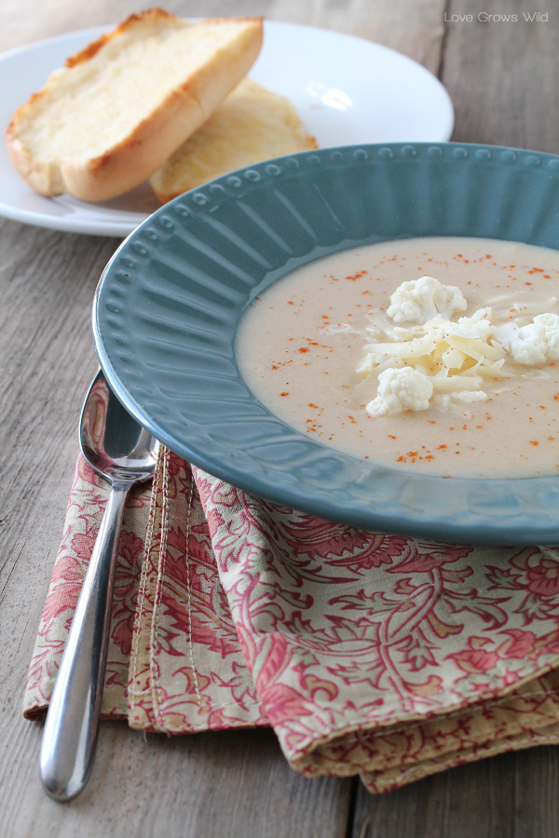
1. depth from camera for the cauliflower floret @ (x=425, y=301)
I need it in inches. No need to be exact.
That's 18 in.
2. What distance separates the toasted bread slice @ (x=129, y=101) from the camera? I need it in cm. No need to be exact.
The camera is 63 cm from the toasted bread slice @ (x=129, y=101).
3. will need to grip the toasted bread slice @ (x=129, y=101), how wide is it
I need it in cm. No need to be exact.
Around 7 cm, I'd say.
